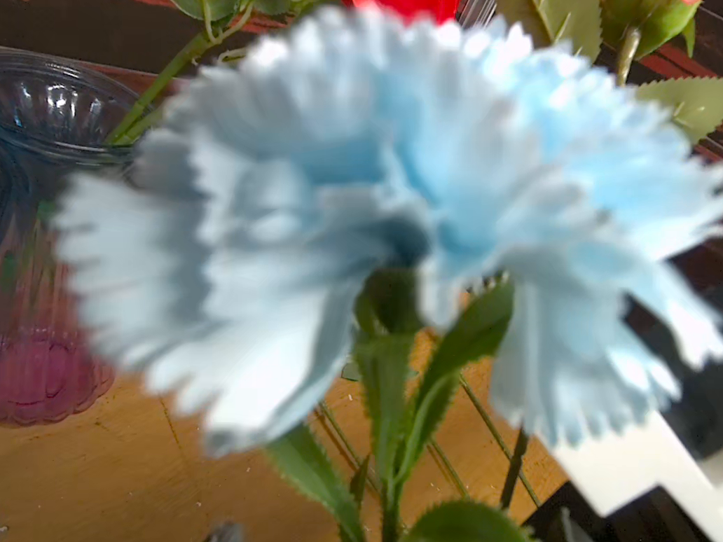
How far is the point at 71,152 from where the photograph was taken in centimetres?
24.2

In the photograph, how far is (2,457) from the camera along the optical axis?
32.4cm

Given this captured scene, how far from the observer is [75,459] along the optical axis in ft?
1.122

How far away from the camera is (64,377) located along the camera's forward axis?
1.098 ft

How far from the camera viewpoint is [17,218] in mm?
268

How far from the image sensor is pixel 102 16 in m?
0.436

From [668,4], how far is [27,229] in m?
0.320

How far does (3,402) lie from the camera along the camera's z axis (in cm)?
32.5

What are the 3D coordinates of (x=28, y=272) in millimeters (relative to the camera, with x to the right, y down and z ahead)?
(-194, 1, 285)

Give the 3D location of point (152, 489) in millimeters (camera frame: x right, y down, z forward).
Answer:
(-151, 149, 349)

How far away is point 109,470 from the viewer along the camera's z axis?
0.346 meters

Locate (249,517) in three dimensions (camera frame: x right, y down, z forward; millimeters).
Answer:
(-84, 176, 362)

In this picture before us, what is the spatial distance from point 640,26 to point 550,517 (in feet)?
0.547

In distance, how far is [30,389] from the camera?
1.067 ft
